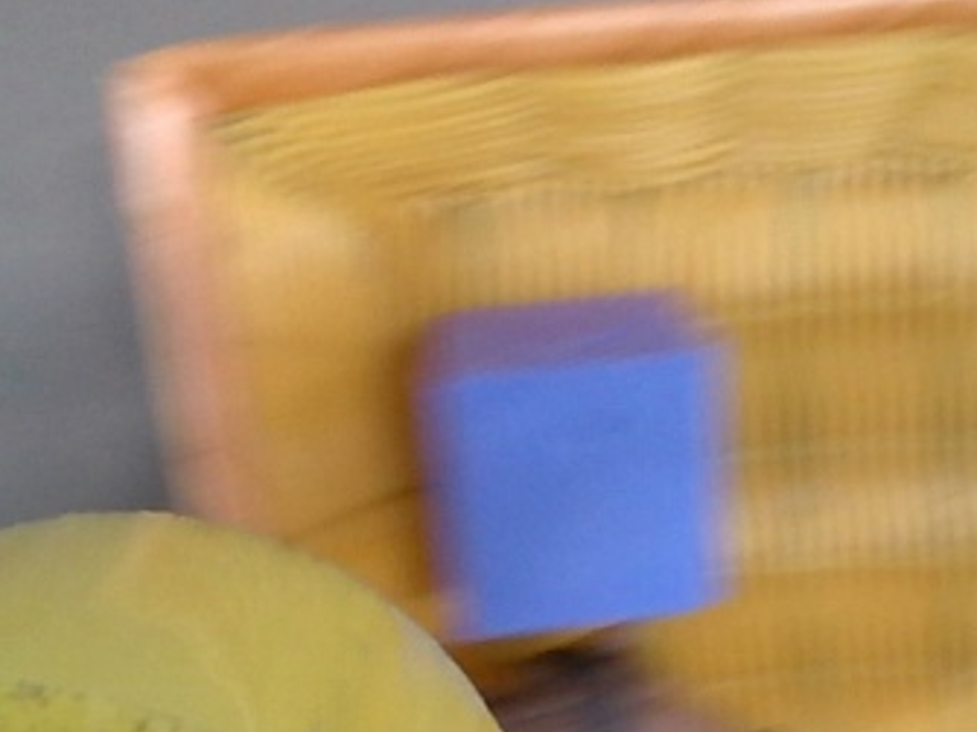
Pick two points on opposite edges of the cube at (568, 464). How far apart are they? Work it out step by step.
Physical size ~ 6.2 cm
Edges: (430, 479), (718, 449)
Size in the image = sqrt((718 - 430)**2 + (479 - 449)**2) = 290 px
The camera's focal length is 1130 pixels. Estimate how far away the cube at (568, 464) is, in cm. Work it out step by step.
Distance from the camera = focal length * physical size / size in the image = 1130 * 6.2 / 290 = 24.2 cm
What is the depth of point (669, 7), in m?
0.218
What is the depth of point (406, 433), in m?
0.298
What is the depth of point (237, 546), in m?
0.143
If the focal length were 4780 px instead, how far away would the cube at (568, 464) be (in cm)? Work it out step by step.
Distance from the camera = focal length * physical size / size in the image = 4780 * 6.2 / 290 = 102.2 cm
